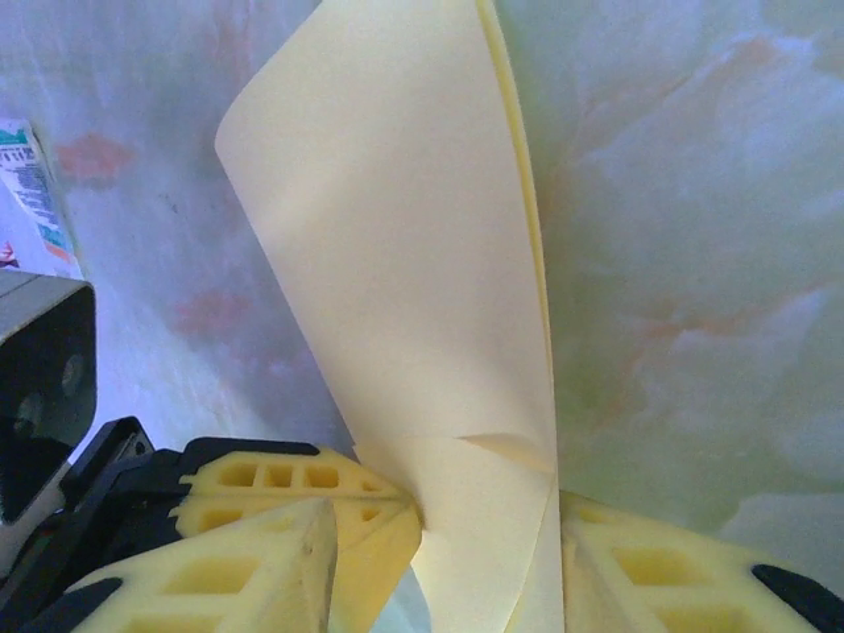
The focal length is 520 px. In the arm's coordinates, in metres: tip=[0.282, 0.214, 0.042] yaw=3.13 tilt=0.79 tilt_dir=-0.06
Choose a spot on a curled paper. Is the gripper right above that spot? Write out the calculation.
Curled paper: at (397, 238)
Where the gripper would land: (527, 448)
Gap right in the image ≈ -0.036 m
Gap up in the image ≈ 0.042 m
Image right, in the arm's axes = (cos(yaw), sin(yaw)) = (cos(3.13), sin(3.13)) = (-1.000, 0.012)
Image up, in the arm's axes = (-sin(yaw), cos(yaw)) = (-0.012, -1.000)
Move = gap right * image right + gap up * image up = -0.036 * (-1.000, 0.012) + 0.042 * (-0.012, -1.000) = (0.035, -0.042) m
Target = tip + move = (0.282, 0.214) + (0.035, -0.042) = (0.317, 0.172) m
Distance to move = sqrt(0.035^2 + (-0.042)^2) = 0.055 m
Lined up (within 0.02 m)? 0.055 >= 0.02, so no
